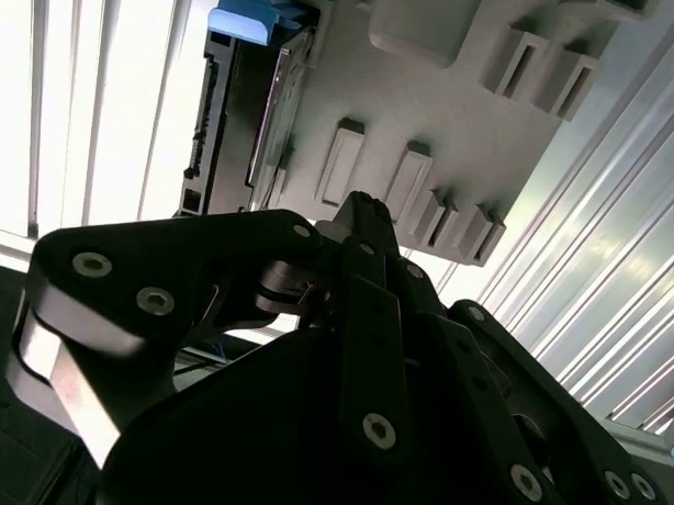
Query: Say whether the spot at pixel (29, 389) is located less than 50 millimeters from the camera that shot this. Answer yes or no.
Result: No
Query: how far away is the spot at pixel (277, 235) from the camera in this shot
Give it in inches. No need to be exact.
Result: Somewhere near 4 inches.
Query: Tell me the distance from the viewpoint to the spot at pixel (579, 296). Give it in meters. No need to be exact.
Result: Maybe 0.36 meters.
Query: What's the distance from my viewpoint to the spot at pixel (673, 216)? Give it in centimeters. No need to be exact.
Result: Somewhere near 32 centimeters.
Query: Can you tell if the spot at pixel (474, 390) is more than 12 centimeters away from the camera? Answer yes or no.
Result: No
